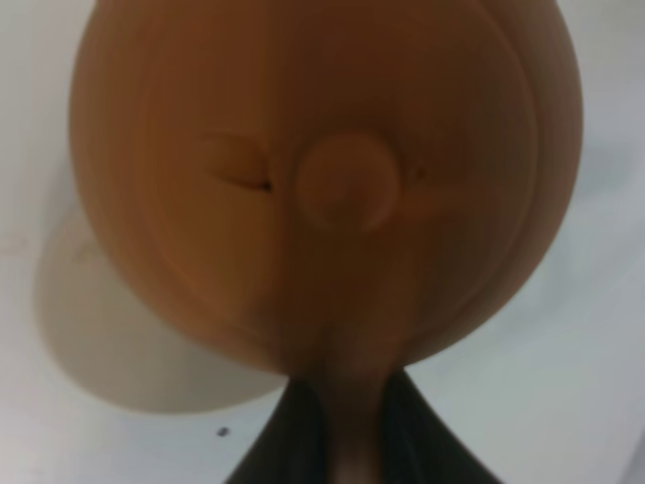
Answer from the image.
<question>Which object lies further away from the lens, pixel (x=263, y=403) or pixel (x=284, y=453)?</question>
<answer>pixel (x=263, y=403)</answer>
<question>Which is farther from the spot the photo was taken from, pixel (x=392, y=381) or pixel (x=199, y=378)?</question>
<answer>pixel (x=199, y=378)</answer>
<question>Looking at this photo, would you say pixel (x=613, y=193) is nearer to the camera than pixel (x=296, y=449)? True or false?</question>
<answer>false</answer>
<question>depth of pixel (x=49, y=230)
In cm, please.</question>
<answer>18.3</answer>
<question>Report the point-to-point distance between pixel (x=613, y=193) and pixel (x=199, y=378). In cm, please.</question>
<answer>19.3</answer>
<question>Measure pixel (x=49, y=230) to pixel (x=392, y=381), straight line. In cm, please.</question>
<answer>12.2</answer>
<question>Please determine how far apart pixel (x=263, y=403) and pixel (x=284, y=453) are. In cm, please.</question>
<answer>17.1</answer>
